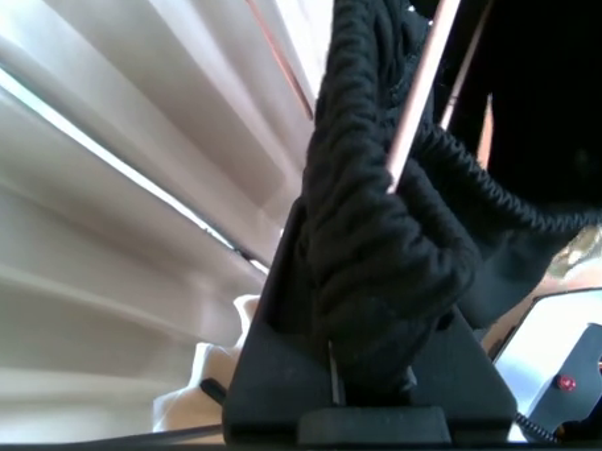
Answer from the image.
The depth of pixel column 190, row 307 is 42.3 in.
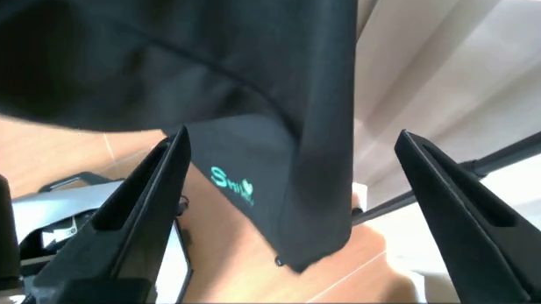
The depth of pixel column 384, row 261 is 44.6 in.
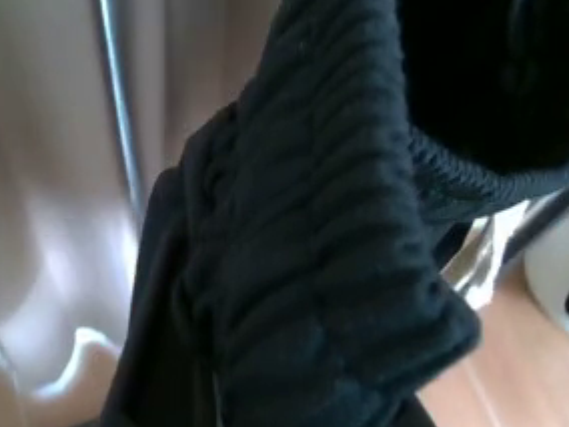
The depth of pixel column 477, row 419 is 50.3 in.
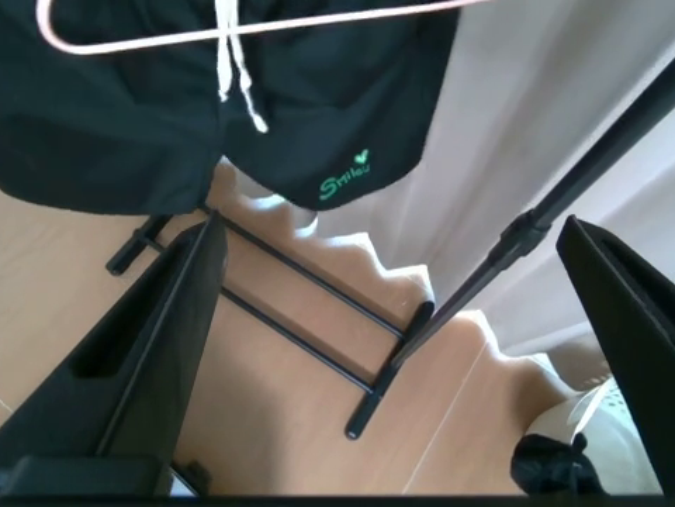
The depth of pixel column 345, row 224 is 47.5 in.
